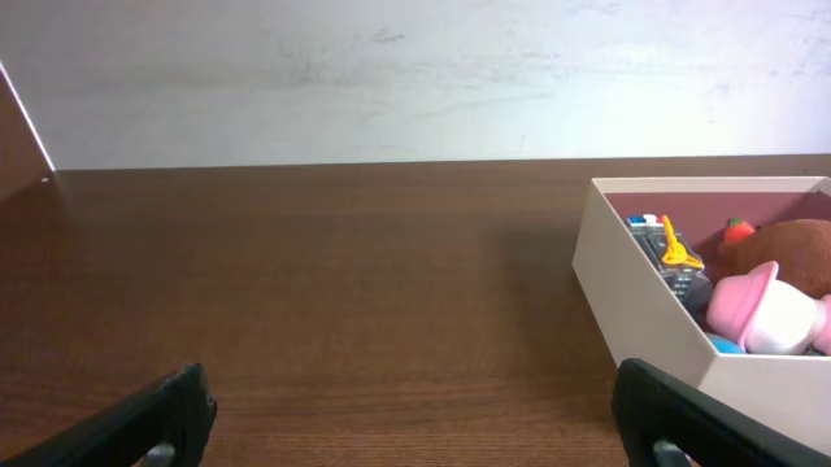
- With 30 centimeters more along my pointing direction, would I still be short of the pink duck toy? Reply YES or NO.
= NO.
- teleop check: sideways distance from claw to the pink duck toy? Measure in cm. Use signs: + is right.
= +20.3
